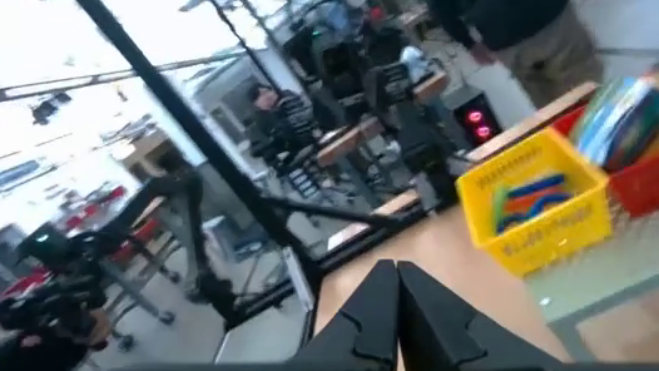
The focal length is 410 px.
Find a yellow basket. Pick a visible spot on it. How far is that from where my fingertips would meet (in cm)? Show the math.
Where the fingertips would meet: pixel (401, 279), depth ≈ 10.9 cm
Yellow basket: pixel (573, 224), depth ≈ 33.5 cm
Ahead = object depth − fingertip depth = 33.5 − 10.9 = 22.6 cm
Right of the fingertips ≈ 16.4 cm
Down from the fingertips ≈ -0.6 cm
Distance = √(ahead² + right² + down²) = √(22.6² + 16.4² + (-0.6)²) = 27.9 cm
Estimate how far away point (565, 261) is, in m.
0.350
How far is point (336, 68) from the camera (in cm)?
55.4
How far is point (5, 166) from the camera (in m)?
3.776
